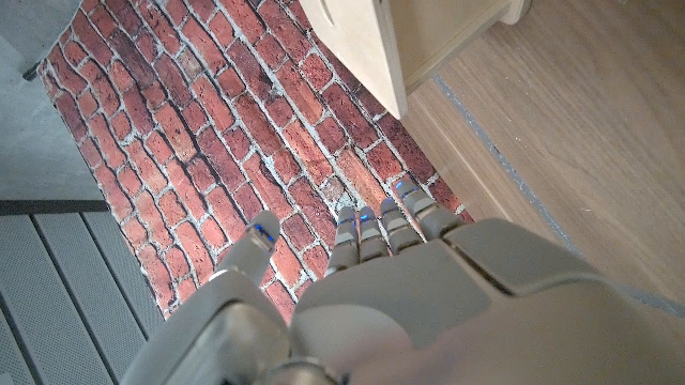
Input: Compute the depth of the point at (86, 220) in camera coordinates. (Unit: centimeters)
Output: 132.7 cm.
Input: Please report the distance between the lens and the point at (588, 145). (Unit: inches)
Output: Its depth is about 7.5 in.
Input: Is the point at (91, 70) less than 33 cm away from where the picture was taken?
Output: no
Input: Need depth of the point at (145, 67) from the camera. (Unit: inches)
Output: Roughly 29.1 in.
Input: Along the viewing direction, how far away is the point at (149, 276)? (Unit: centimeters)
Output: 69.2 cm.
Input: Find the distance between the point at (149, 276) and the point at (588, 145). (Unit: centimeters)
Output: Just about 93.2 cm.
